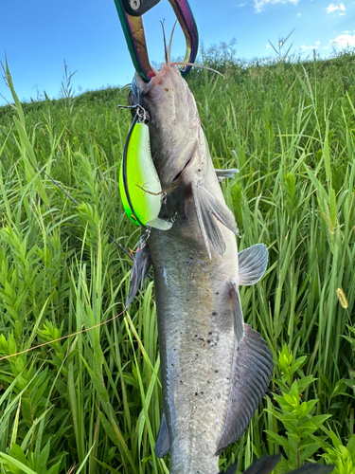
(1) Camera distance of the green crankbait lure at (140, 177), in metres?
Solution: 0.293m
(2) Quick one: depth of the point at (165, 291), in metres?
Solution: 0.333m
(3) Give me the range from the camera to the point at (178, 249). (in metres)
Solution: 0.332m
